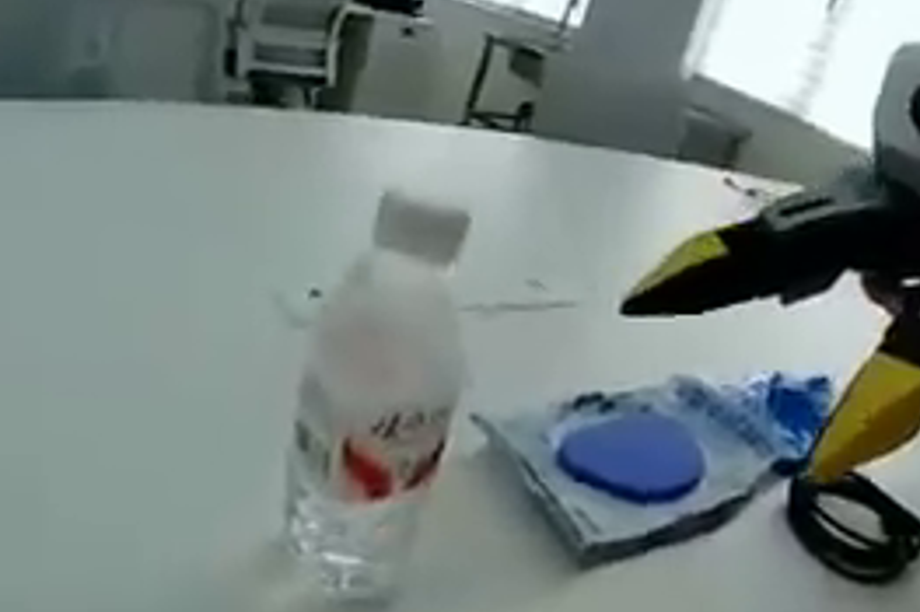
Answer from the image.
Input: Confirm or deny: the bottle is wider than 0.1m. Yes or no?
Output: no
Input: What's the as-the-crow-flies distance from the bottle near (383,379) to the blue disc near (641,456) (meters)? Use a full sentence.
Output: Measured point to point, the bottle near (383,379) and the blue disc near (641,456) are 0.243m apart.
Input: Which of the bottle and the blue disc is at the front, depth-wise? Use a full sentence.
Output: Looking at the bottle and the blue disc, what sits nearer the lens is the bottle.
